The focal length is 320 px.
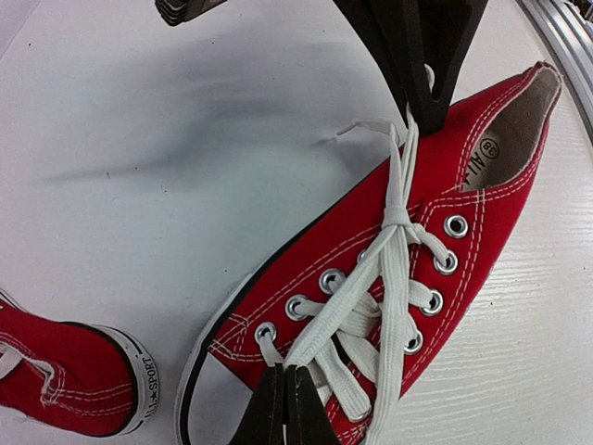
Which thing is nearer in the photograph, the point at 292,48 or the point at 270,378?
the point at 270,378

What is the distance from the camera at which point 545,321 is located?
0.447 feet

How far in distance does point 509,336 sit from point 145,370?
0.645ft

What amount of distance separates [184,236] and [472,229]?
14.7cm

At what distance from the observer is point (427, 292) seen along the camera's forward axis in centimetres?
10.2

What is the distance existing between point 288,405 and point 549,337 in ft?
0.554

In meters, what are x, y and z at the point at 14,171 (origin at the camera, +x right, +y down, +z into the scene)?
(-0.256, -0.043, 0.215)

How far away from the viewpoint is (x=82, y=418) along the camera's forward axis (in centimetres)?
9.3

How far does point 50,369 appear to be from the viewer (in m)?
0.087

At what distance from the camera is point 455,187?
0.114m

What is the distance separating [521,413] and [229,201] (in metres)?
0.214

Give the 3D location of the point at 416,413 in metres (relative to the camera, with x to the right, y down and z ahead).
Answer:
(0.066, 0.101, 0.132)

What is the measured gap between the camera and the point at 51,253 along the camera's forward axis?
0.183 meters

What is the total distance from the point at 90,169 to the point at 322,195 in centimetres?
17.0

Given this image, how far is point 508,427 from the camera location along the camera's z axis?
4.72 inches

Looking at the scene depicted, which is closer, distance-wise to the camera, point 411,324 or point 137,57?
point 411,324

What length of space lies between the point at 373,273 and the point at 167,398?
13.2 cm

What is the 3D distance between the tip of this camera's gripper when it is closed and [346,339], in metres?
0.024

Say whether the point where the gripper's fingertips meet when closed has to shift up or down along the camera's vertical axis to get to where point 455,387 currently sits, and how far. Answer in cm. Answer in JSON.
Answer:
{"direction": "down", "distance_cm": 3.8}

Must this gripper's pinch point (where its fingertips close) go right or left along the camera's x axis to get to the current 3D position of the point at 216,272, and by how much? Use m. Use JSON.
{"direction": "left", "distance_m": 0.040}

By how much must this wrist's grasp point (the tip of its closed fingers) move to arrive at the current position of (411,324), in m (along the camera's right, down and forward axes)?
(0.043, -0.014, 0.006)

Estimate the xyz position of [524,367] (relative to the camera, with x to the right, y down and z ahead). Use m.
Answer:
(0.134, 0.086, 0.130)

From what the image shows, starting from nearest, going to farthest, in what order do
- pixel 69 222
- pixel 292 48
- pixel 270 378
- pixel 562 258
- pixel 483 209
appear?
pixel 270 378 → pixel 483 209 → pixel 562 258 → pixel 69 222 → pixel 292 48

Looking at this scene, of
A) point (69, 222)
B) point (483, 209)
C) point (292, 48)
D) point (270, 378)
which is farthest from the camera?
point (292, 48)

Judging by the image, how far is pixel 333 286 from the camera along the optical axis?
4.39 inches

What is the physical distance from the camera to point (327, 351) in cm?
10.1

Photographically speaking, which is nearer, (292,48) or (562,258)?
(562,258)
